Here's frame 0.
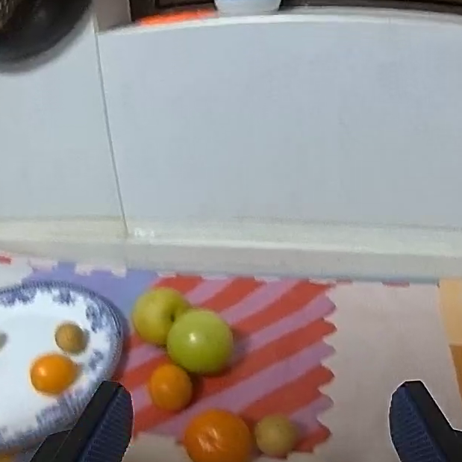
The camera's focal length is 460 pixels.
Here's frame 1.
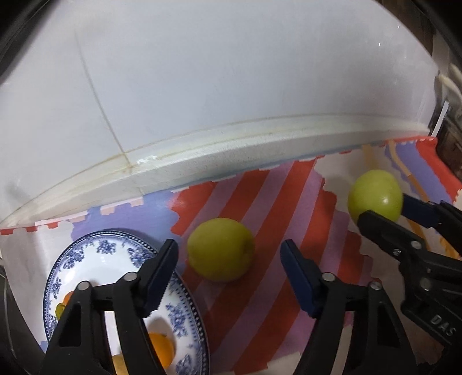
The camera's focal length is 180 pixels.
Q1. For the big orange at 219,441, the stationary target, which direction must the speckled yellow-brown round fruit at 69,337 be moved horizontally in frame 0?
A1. Right

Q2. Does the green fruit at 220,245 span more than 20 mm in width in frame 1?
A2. Yes

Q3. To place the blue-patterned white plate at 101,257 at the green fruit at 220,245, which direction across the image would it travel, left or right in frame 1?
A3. Right

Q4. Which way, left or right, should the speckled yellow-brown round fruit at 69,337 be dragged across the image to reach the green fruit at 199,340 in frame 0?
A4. Right

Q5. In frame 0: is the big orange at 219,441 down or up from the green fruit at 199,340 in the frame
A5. Down

